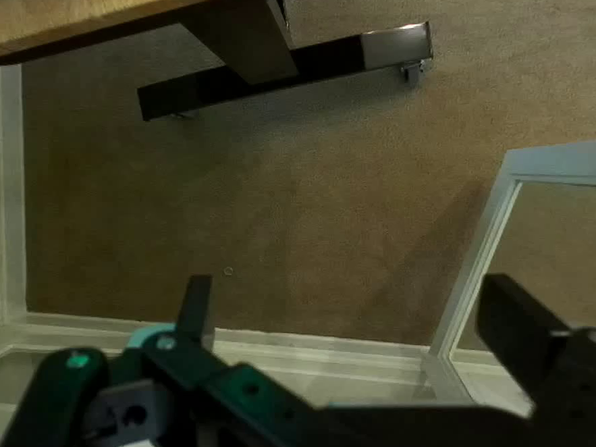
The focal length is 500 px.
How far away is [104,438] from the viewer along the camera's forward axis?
0.355 feet

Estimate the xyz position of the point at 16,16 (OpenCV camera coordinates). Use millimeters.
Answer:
(-258, -190, 436)

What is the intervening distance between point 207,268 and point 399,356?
48.9 centimetres

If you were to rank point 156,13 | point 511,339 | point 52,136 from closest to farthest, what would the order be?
point 511,339, point 156,13, point 52,136

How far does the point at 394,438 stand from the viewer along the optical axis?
0.293 ft

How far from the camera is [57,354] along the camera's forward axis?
0.341 feet

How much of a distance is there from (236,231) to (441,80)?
56.3 centimetres

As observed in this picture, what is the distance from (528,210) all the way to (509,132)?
0.562 feet

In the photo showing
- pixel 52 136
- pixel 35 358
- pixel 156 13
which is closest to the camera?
pixel 156 13

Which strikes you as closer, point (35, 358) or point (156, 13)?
point (156, 13)

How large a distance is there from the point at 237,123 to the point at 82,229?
47.9 cm

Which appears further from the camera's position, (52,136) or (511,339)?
(52,136)

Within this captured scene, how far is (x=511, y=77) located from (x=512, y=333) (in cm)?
106.6

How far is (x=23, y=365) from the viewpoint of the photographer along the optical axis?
1.03 meters

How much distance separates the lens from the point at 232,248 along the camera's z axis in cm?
118.0

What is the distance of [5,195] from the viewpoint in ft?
3.87

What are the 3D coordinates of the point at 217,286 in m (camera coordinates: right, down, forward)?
(-0.197, 0.154, 1.194)

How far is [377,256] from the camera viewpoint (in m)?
1.15

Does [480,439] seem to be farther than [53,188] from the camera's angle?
No

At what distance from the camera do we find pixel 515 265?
1126mm

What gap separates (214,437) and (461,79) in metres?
1.11

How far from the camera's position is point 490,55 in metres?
1.08

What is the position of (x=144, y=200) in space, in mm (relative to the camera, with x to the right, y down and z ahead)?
(-376, -56, 1188)
